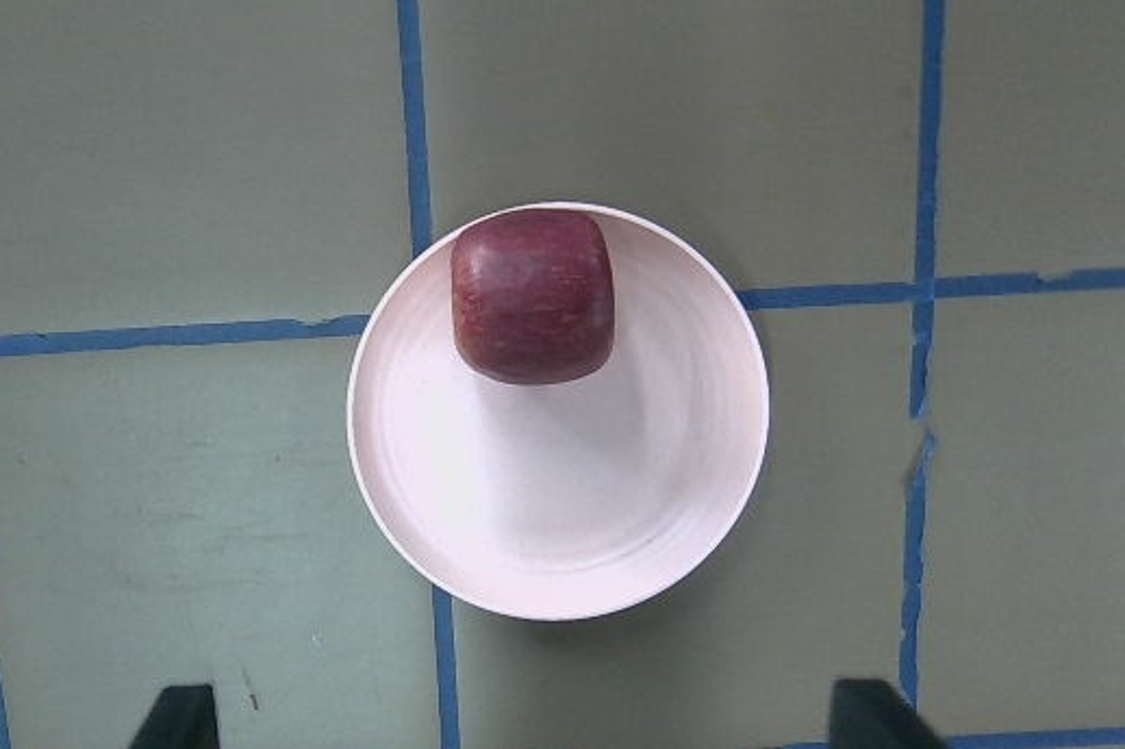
Operator: width of the apple located at [533, 296], in mm? Number only.
Robot: 67
Operator: Q: distance between the apple located at [533, 296] and the plate located at [561, 535], in mm? Number only.
Robot: 143
Operator: Range to the plate located at [561, 535], in mm? Number only.
Robot: 505
Operator: What's the range from the camera to the apple located at [533, 296], in mm? Number only.
Robot: 408
